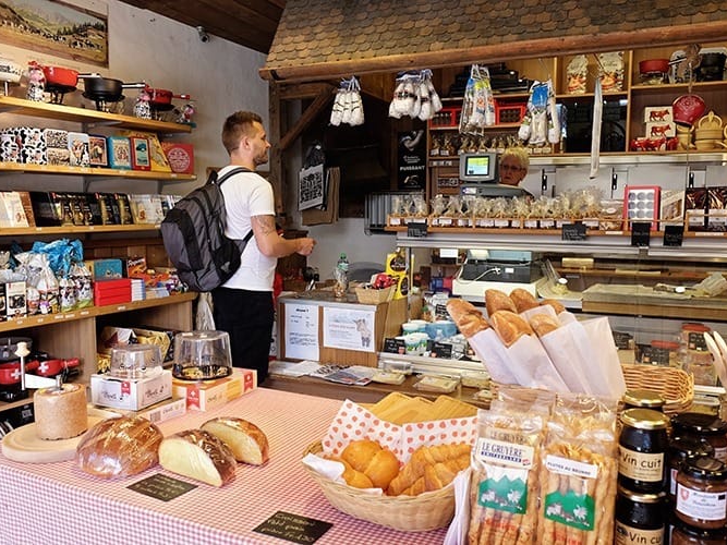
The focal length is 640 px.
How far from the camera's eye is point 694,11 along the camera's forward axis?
5.40 feet

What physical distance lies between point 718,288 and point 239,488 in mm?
2583

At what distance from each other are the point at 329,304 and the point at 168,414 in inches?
53.8

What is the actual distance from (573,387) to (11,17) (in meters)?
3.94

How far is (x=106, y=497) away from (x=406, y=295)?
7.02ft

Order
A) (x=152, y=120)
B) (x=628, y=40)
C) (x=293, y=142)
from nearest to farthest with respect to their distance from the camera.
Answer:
(x=628, y=40)
(x=152, y=120)
(x=293, y=142)

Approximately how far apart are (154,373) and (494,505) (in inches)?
47.7

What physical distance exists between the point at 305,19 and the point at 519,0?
74 cm

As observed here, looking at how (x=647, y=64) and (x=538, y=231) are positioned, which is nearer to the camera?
(x=538, y=231)

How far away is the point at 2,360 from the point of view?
340 centimetres

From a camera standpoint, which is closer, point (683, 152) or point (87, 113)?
point (87, 113)

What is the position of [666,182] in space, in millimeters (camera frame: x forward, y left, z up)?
(5567, -2688, 798)

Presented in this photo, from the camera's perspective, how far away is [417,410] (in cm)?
163

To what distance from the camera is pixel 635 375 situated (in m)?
1.69

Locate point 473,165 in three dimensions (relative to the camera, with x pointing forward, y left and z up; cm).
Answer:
(350, -61, 59)

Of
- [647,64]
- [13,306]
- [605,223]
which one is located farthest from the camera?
[647,64]

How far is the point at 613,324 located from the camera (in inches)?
122

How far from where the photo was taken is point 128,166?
4.16 metres

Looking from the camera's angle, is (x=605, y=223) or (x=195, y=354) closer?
(x=195, y=354)

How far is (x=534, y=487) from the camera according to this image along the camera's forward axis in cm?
105

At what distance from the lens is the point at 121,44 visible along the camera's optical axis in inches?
181

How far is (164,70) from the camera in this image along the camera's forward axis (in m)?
4.98

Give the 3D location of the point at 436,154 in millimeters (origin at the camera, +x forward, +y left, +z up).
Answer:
(6249, -721, 1166)
